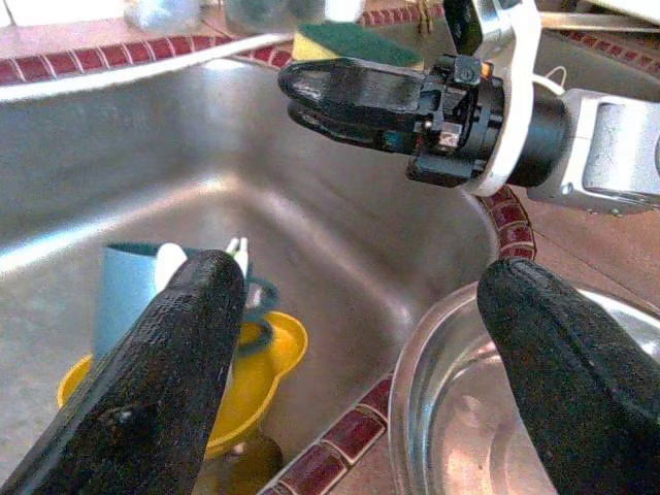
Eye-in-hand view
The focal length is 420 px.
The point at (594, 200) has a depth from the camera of 8.2 inches.
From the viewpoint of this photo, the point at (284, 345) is 11.6 inches away.
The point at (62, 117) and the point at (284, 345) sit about 9.3 inches from each other.
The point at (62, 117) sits 12.2 inches from the camera.
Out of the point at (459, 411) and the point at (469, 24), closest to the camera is the point at (459, 411).
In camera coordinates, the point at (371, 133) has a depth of 8.2 inches.
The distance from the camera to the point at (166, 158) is 15.5 inches.
